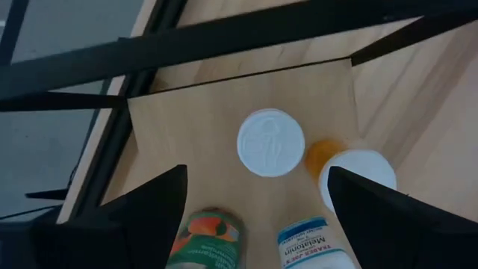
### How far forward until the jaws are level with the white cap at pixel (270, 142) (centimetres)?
Still 3.1 centimetres.

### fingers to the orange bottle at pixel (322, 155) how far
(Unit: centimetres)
approx 8.2 centimetres

